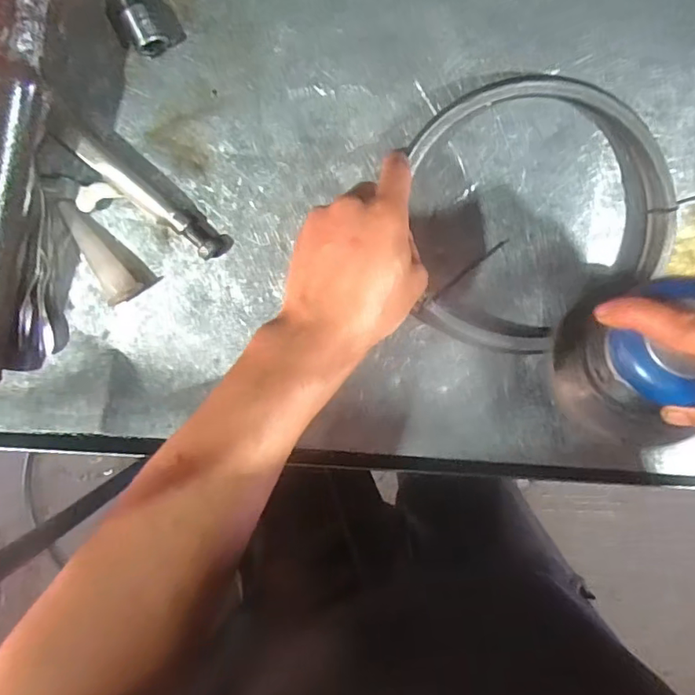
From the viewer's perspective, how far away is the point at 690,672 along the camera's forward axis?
4.921ft

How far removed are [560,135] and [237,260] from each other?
0.26 meters

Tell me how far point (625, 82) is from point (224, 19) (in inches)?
11.76

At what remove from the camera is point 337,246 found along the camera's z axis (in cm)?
31.9

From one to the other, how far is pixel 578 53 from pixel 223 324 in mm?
331

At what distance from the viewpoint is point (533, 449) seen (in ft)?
1.38

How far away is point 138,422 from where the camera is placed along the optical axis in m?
0.43

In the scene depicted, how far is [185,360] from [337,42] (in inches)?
10.51

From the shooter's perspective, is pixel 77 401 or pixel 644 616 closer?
pixel 77 401

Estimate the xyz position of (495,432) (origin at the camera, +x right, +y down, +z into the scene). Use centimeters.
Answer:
(11.4, 6.5, 42.4)

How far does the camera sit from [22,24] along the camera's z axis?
1.131ft

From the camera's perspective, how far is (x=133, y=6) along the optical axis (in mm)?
388

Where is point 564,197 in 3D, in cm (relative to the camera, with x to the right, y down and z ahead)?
(16.3, -11.3, 40.5)

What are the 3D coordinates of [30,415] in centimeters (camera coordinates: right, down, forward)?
(-24.4, 5.2, 43.1)

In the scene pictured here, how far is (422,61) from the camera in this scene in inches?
15.55

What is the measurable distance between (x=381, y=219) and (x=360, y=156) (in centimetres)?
11.3

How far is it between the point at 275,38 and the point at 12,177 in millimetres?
211

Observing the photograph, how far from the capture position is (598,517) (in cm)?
150.3

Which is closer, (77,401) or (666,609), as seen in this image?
(77,401)

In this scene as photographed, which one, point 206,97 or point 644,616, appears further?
point 644,616

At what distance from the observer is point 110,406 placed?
428 mm
